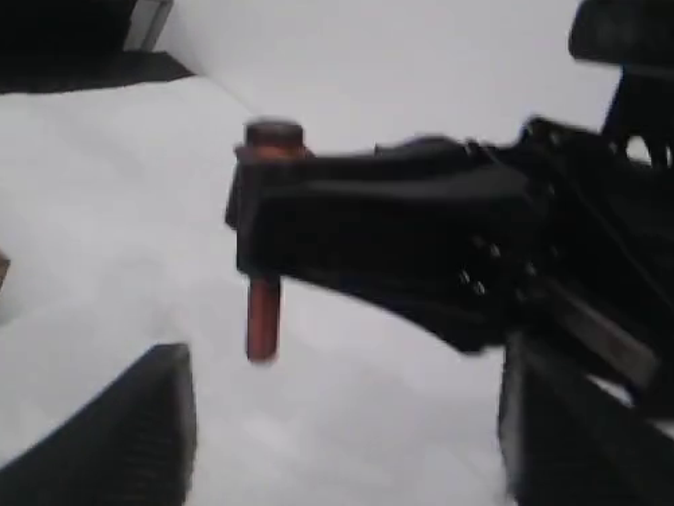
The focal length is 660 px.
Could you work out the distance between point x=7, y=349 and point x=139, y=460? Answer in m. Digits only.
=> 0.332
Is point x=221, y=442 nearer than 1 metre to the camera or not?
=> Yes
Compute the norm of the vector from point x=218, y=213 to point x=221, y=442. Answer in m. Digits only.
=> 0.234
